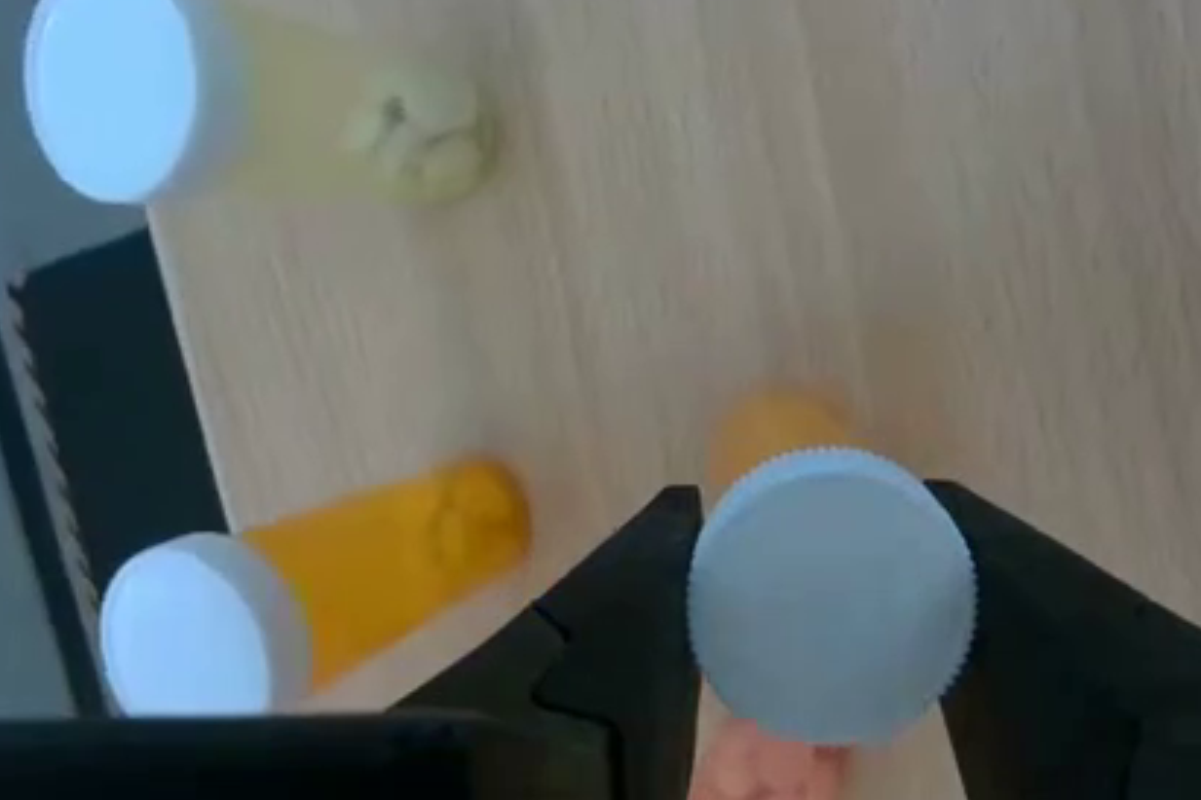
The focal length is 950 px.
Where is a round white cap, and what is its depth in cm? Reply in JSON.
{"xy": [831, 608], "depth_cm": 8.4}
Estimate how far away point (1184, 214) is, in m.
0.13
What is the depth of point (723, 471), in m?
0.15
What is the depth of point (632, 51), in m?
0.15
